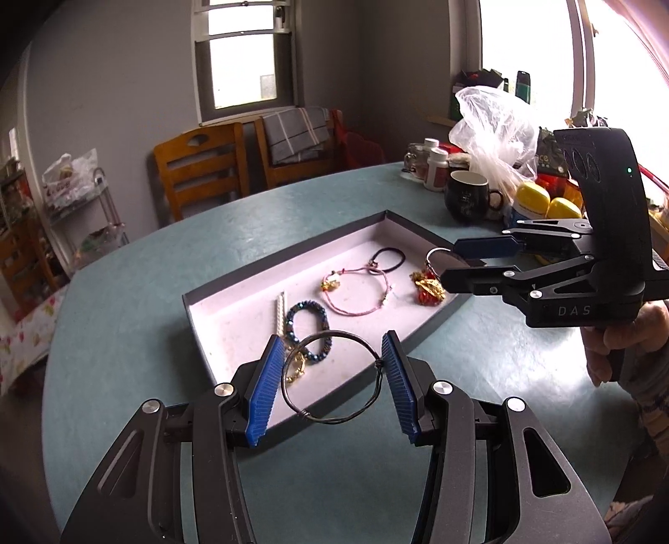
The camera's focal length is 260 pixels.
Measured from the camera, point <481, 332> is 239 millimetres away.
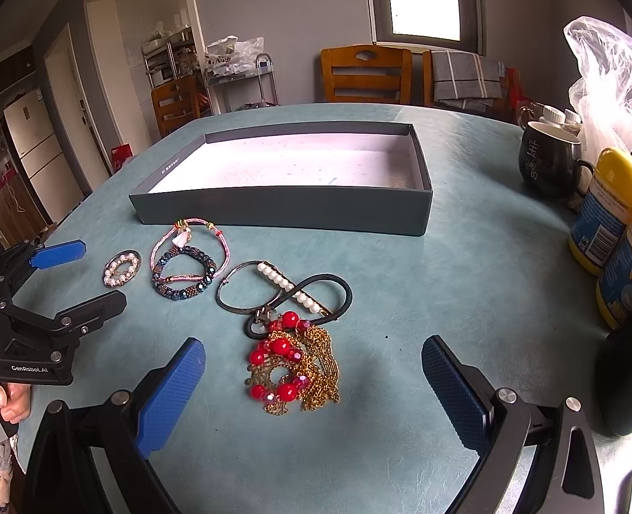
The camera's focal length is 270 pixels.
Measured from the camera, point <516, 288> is 155 millimetres away.
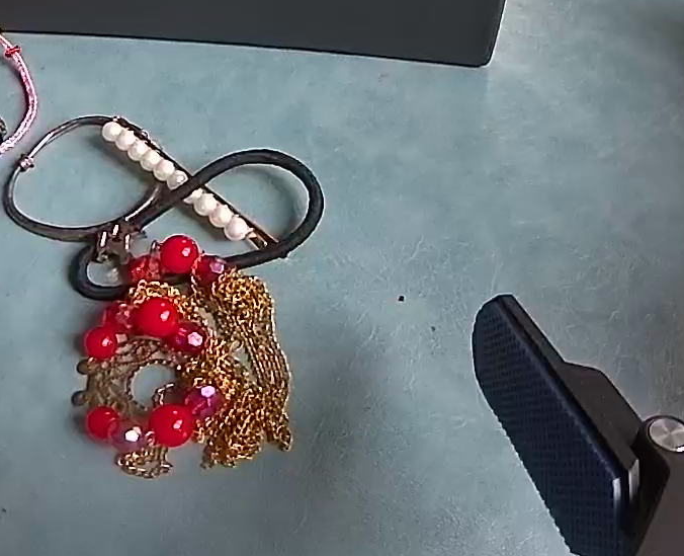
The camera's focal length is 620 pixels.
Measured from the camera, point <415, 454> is 137 millimetres away.
